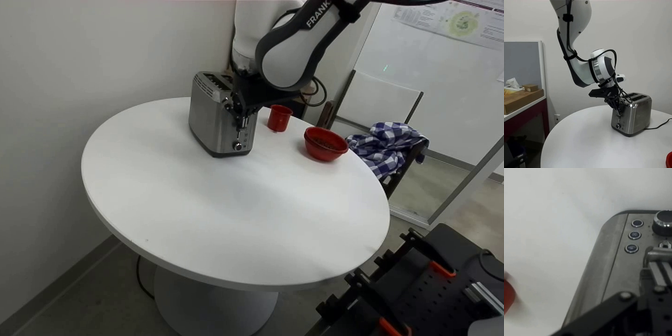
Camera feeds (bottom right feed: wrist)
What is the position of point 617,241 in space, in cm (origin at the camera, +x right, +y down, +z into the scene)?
(2.9, -1.0, 22.6)

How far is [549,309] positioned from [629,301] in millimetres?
363

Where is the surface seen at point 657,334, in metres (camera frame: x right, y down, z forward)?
(0.026, 0.031, 0.086)

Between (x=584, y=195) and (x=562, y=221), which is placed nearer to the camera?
(x=584, y=195)

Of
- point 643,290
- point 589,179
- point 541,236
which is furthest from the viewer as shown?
point 541,236

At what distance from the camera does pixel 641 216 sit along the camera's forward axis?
251mm

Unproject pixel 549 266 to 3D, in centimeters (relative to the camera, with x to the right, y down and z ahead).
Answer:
(-6.0, 2.2, 38.2)

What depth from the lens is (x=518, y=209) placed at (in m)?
0.333

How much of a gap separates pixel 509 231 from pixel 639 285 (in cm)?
24.8

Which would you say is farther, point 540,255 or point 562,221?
point 540,255

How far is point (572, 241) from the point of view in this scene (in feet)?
1.101

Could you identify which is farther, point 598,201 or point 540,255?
point 540,255

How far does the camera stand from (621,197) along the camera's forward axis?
0.271 meters

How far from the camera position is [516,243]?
37.5 centimetres

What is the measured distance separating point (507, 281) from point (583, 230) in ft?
0.657

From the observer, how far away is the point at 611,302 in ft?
0.378

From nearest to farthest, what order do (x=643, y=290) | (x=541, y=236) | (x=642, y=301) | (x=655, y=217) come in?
(x=642, y=301) < (x=643, y=290) < (x=655, y=217) < (x=541, y=236)

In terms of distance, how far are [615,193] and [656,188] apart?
0.047 meters

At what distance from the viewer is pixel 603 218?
297 mm

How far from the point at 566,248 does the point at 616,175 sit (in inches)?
5.23

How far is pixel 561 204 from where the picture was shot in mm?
305

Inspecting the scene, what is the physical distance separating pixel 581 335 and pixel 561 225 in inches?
9.58

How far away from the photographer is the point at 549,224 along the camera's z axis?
0.332 meters
